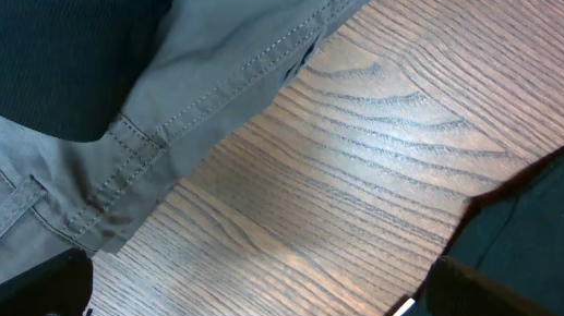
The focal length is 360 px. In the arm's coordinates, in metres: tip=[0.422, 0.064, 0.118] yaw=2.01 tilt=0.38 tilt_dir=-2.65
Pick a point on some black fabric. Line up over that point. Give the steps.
Black fabric: at (534, 241)
Spot straight below the gripper: (264, 184)
Error right in the picture ≈ 0.164 m
Error up in the picture ≈ -0.030 m
Picture right, in the arm's axes = (cos(yaw), sin(yaw)) = (cos(2.01), sin(2.01)) = (-0.425, 0.905)
Picture up, in the arm's axes = (-sin(yaw), cos(yaw)) = (-0.905, -0.425)
Move = error right × picture right + error up × picture up = 0.164 × (-0.425, 0.905) + (-0.030) × (-0.905, -0.425) = (-0.043, 0.161) m
New position = tip + move = (0.422, 0.064) + (-0.043, 0.161) = (0.379, 0.225) m
Length of the move = √((-0.043)² + 0.161²) = 0.167 m
Lined up to begin with (within 0.02 m)? 0.167 ≥ 0.02, so no
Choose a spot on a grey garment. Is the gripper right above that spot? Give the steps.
Grey garment: at (24, 194)
Spot straight below the gripper: (264, 184)
Error right in the picture ≈ -0.101 m
Error up in the picture ≈ 0.008 m, ignoring height (the point only appears below the landing spot because of the viewpoint)
Picture right, in the arm's axes = (cos(yaw), sin(yaw)) = (cos(2.01), sin(2.01)) = (-0.425, 0.905)
Picture up, in the arm's axes = (-sin(yaw), cos(yaw)) = (-0.905, -0.425)
Move = error right × picture right + error up × picture up = -0.101 × (-0.425, 0.905) + 0.008 × (-0.905, -0.425) = (0.036, -0.095) m
New position = tip + move = (0.422, 0.064) + (0.036, -0.095) = (0.458, -0.031) m
Length of the move = √(0.036² + (-0.095)²) = 0.102 m
Lined up (within 0.02 m)? 0.102 ≥ 0.02, so no
